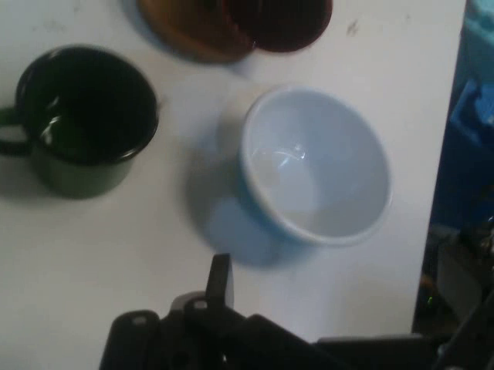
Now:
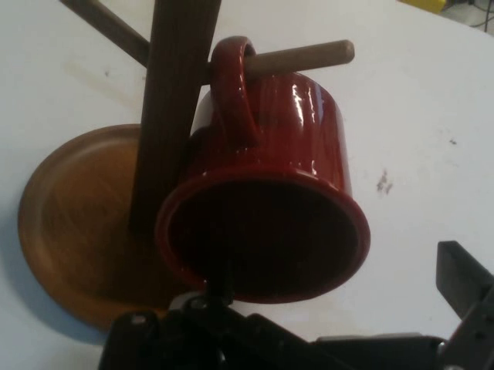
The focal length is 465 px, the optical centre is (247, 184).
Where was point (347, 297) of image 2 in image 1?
[309, 83]
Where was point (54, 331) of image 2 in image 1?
[143, 43]
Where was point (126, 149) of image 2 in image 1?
out of view
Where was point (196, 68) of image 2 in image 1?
out of view
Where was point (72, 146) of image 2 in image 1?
out of view
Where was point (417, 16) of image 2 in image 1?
out of view
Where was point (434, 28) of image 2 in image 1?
out of view
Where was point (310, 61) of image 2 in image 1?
out of view
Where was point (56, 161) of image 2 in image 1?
out of view
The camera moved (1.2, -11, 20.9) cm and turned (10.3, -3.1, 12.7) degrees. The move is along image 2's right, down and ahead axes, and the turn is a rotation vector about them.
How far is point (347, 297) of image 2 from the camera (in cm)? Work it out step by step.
Match in image 1: (309, 83)
Lens distortion: small
With the camera's turn undone = (309, 83) rotated by (-10.3, 3.1, -12.7) degrees = (319, 153)
Shift in y = 153 - 297 = -144 px
Pixels from centre = 153 - 184 = -31 px
Depth = (focal length · move down - pixels from centre · move ahead) / shift = (465 · (-11) - (-31) · 20.9) / (-144) = (-5115 - (-647.9)) / (-144) = -4467.1 / (-144) = 31.0 cm
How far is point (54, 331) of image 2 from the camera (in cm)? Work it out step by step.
Match in image 1: (143, 43)
Lens distortion: small
With the camera's turn undone = (143, 43) rotated by (-10.3, 3.1, -12.7) degrees = (154, 153)
Shift in y = 153 - 331 = -178 px
Pixels from centre = 153 - 184 = -31 px
Depth = (focal length · move down - pixels from centre · move ahead) / shift = (465 · (-11) - (-31) · 20.9) / (-178) = (-5115 - (-647.9)) / (-178) = -4467.1 / (-178) = 25.1 cm
